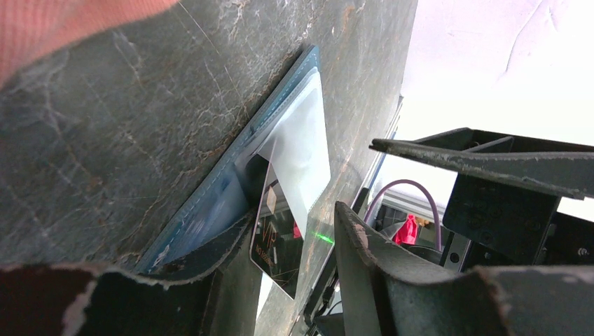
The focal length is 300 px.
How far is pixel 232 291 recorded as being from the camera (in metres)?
0.076

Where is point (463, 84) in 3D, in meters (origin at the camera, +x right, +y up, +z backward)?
(0.256, 0.134, -0.478)

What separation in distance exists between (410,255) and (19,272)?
77 millimetres

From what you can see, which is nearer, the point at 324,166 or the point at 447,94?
the point at 324,166

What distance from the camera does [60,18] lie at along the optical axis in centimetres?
5.0

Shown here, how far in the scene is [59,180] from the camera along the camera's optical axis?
2.52 inches

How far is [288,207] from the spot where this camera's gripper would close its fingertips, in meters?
0.012

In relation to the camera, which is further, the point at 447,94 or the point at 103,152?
the point at 447,94

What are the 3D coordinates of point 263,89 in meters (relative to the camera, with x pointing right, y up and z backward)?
(-0.016, 0.033, -0.124)

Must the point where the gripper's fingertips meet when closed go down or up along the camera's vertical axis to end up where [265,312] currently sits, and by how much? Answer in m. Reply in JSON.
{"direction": "down", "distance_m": 0.086}

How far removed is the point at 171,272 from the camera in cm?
6.6

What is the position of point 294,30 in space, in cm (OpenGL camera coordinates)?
(-0.3, 6.1, -13.2)

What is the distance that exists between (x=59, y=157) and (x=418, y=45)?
1.630ft

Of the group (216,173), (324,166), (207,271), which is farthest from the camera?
(324,166)

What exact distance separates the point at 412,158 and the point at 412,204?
2.123 ft

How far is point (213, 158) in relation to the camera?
0.110m

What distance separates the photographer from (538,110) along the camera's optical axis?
45.3cm

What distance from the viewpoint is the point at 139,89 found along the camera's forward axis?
7.4 centimetres

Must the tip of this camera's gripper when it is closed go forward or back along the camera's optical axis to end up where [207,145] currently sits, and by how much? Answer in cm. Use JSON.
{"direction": "back", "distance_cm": 4.5}

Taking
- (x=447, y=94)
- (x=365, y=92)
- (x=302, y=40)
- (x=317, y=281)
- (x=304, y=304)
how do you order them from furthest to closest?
(x=447, y=94), (x=317, y=281), (x=304, y=304), (x=365, y=92), (x=302, y=40)

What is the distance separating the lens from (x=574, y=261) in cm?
14.4

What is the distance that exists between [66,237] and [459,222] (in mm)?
182

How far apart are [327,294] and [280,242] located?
25.6 cm

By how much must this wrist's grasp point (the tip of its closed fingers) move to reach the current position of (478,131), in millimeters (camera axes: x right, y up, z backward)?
(102, 40, -22)

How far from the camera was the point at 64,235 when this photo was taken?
0.069 meters

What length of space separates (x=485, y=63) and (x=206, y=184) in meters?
0.475

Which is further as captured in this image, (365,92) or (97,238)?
(365,92)
